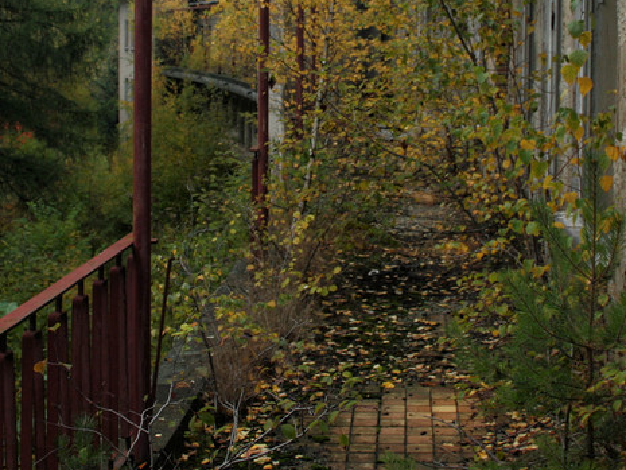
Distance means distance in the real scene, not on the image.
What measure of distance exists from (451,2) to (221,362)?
7.01 ft

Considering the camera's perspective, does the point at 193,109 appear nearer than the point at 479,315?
No

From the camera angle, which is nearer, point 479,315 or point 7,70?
point 479,315

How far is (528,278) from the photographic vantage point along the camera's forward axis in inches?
122

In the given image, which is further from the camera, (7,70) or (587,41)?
(7,70)

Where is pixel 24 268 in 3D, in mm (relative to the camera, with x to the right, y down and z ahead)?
(-4475, 512, 14915)

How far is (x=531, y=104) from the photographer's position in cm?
438

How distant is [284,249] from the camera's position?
5.69 metres

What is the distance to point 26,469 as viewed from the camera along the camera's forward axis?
8.43 ft

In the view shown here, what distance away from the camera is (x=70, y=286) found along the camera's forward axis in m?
2.80

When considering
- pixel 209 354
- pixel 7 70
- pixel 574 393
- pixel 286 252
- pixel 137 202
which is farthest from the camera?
pixel 7 70

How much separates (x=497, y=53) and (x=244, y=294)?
1976mm

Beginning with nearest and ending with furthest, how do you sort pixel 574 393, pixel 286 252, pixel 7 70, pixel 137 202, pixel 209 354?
pixel 574 393
pixel 137 202
pixel 209 354
pixel 286 252
pixel 7 70

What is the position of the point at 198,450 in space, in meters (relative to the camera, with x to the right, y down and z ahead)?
(-0.46, 0.85, 3.91)

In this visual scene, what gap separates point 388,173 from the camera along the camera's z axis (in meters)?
6.46

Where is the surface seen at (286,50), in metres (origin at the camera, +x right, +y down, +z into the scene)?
(-0.19, -1.29, 6.63)

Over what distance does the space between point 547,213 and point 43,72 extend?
16.0 meters

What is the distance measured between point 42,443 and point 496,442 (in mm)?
1877

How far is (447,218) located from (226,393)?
12.7 feet

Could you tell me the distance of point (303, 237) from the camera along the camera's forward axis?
571 cm

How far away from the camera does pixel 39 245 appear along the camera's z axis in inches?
635

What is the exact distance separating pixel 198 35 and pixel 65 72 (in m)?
13.6

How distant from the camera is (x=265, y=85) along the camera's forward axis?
21.4ft
